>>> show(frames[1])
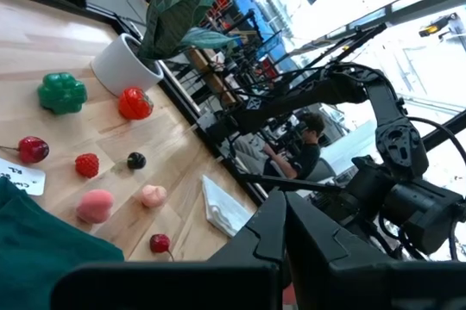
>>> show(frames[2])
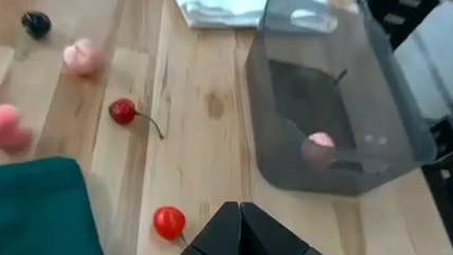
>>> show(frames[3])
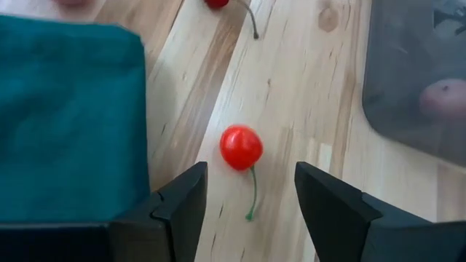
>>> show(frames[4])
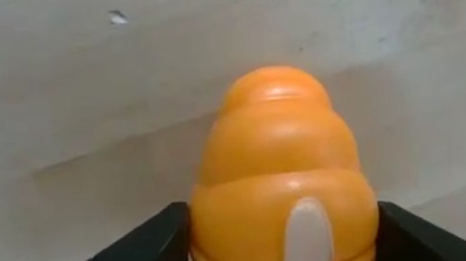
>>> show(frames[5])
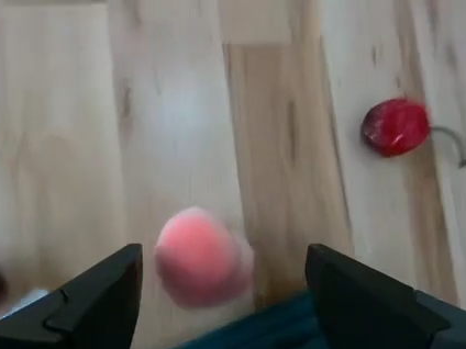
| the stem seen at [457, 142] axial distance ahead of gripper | 5.8 cm. |
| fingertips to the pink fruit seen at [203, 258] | 0.9 cm. |
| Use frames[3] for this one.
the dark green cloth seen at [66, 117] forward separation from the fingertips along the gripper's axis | 1.6 cm. |
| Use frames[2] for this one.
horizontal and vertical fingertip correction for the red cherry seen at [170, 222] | 4.3 cm to the left and 7.7 cm down. |
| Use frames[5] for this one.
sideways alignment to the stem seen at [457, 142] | 10.3 cm to the right. |
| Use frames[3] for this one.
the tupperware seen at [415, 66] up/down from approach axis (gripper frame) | 4.1 cm up. |
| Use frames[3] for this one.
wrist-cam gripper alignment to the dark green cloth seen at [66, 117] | 9.4 cm to the left and 2.3 cm up. |
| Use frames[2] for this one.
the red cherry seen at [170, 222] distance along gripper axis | 13.1 cm. |
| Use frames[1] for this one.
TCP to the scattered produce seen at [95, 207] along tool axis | 14.1 cm. |
